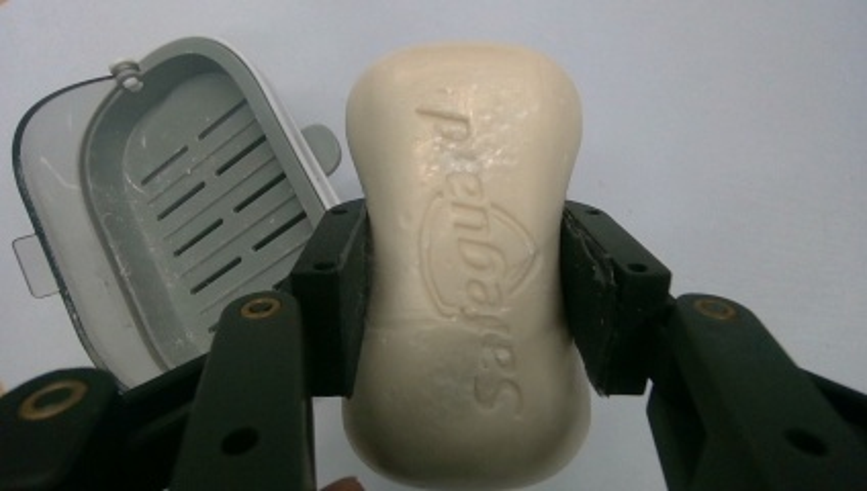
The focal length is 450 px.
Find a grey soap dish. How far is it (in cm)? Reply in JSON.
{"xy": [178, 197], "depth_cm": 16.8}
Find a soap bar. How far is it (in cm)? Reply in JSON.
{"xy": [467, 406], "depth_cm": 7.5}
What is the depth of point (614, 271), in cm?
7.2
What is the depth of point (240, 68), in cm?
14.8
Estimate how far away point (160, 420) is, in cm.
6.4
